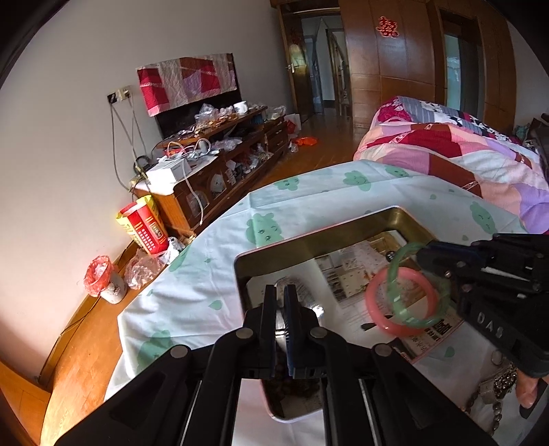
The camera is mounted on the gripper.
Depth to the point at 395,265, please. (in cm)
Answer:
15.1 cm.
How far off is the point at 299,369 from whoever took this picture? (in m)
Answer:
0.065 m.
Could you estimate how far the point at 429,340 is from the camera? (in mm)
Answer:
135 mm.
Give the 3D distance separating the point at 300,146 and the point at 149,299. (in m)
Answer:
2.243 m.
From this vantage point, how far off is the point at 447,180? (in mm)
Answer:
398 mm.
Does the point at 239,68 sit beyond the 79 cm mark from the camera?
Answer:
Yep.
